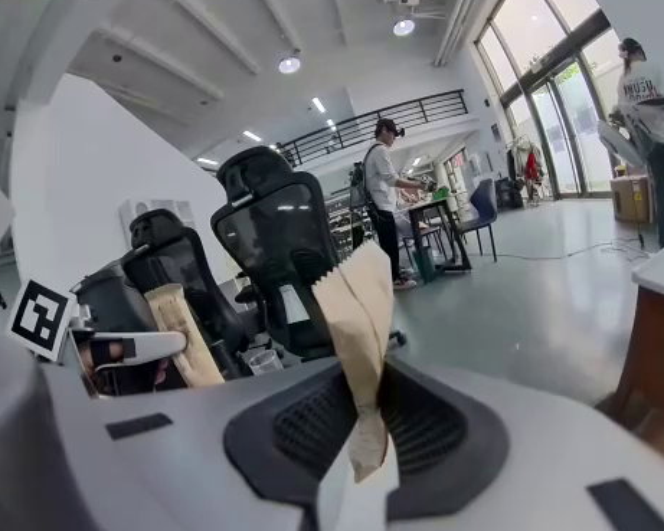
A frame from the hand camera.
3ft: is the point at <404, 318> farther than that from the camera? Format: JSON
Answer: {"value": true}
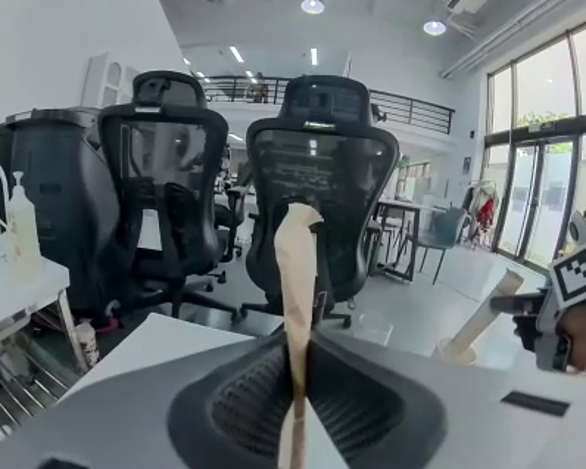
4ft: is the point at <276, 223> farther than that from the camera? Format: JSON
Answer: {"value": false}
